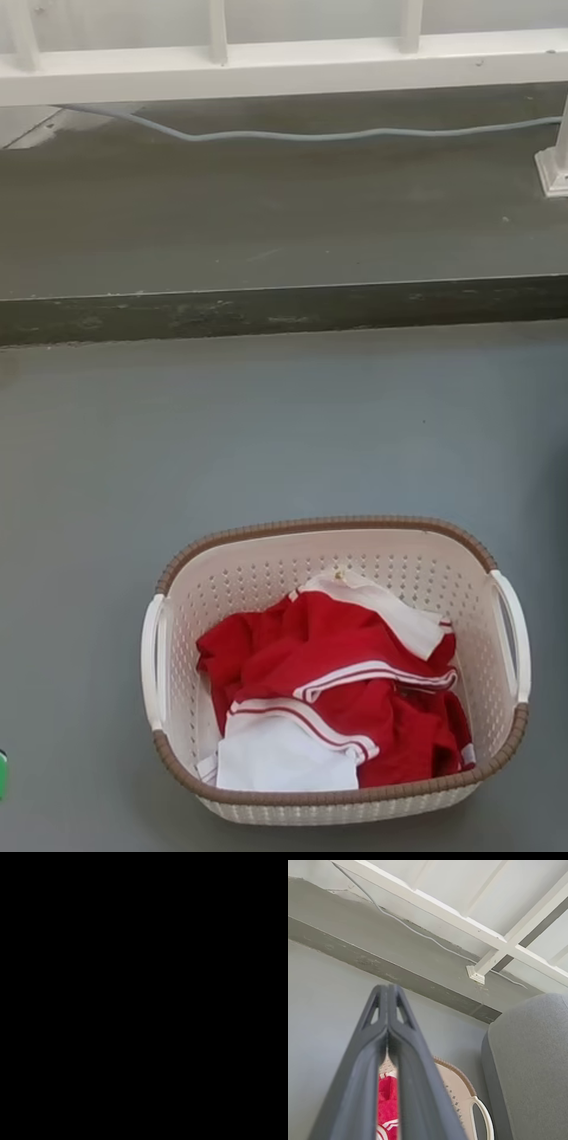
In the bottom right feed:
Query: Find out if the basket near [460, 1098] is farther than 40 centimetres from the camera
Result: yes
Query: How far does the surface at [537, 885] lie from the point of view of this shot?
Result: 98 centimetres
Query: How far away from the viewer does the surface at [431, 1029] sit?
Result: 78 centimetres
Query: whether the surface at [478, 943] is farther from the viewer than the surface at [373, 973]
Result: yes
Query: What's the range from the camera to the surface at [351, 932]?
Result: 73 centimetres
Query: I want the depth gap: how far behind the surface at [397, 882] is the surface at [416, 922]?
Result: 34 centimetres
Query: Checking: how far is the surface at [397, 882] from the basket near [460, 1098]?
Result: 60 centimetres
